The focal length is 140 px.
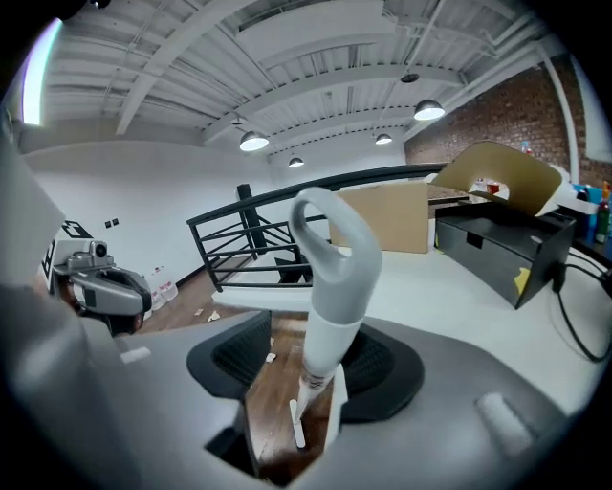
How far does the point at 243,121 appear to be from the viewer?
192.5cm

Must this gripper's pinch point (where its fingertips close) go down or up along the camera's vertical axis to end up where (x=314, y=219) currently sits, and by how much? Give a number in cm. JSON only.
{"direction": "up", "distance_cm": 20.2}

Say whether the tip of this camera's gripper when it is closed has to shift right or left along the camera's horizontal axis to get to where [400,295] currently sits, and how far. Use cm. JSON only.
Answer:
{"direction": "right", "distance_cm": 14.1}

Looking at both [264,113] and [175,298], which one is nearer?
[175,298]

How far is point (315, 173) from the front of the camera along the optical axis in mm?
5649

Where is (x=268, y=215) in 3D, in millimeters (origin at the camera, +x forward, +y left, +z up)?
(5536, 1345, 1020)

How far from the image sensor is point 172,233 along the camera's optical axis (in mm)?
2092

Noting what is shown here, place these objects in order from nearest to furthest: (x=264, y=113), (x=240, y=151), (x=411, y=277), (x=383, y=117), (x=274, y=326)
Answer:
(x=411, y=277)
(x=274, y=326)
(x=264, y=113)
(x=383, y=117)
(x=240, y=151)

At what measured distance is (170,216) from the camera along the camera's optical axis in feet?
6.738

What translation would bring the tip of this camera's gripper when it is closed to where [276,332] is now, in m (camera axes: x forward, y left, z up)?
(0.910, 0.194, -0.660)

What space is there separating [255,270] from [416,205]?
1.247 metres

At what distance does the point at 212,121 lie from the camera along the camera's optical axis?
226.8 cm

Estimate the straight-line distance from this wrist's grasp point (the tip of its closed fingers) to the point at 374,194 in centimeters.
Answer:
25.8

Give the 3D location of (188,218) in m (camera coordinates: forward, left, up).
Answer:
(2.436, 2.270, 0.462)

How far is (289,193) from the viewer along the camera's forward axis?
0.920m

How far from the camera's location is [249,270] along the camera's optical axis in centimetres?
127.6

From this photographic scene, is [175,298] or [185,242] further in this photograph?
[185,242]

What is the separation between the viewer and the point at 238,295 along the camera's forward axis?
4.763 ft

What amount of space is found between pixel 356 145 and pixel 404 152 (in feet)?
6.700

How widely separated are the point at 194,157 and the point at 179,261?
7.327ft

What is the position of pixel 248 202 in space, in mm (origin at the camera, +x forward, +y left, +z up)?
(1006, 399, 289)

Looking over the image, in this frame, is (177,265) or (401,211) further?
(177,265)

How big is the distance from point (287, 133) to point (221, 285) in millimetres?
4508

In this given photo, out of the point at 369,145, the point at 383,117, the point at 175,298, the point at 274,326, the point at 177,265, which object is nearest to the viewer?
the point at 274,326

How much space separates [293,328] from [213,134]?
150.60 inches

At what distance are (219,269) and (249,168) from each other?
4201mm

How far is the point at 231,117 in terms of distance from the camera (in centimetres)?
222.1
